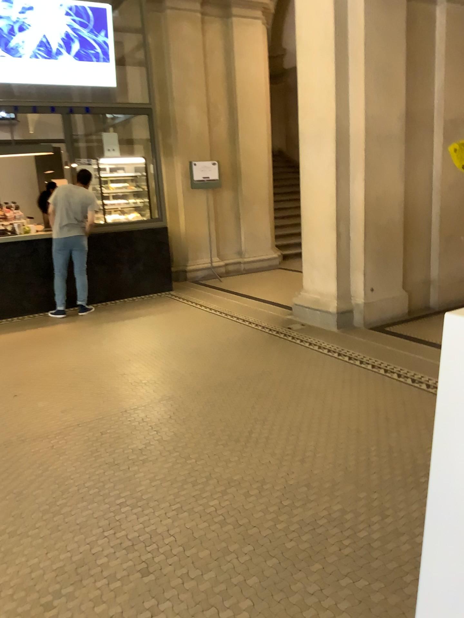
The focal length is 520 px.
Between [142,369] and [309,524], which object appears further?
[142,369]

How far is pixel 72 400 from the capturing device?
12.0ft

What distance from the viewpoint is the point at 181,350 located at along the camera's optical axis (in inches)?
182

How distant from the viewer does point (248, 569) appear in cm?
195

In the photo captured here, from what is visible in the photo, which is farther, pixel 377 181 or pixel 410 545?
pixel 377 181

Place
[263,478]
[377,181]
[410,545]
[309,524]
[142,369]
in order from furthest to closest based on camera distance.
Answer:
1. [377,181]
2. [142,369]
3. [263,478]
4. [309,524]
5. [410,545]

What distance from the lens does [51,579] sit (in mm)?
1976

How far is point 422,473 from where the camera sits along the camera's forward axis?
99.2 inches

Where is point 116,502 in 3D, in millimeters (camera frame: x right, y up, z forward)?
(-548, -915, 2428)

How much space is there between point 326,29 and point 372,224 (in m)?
1.77

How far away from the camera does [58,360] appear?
4.59 metres

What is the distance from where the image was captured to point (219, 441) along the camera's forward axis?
2.94 meters

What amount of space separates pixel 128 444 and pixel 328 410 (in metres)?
1.24

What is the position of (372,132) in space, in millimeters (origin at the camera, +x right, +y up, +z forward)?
(1253, 1571, 4660)

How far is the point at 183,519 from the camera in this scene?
228 centimetres

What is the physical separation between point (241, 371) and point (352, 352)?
957mm

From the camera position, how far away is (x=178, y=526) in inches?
88.0

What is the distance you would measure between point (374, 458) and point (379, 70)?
3.46 m

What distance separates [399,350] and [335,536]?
2.40 m

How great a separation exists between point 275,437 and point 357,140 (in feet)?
9.84

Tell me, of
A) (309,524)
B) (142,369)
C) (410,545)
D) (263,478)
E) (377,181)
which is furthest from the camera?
(377,181)

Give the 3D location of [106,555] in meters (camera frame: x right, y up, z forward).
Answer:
(-0.51, -1.00, 2.09)
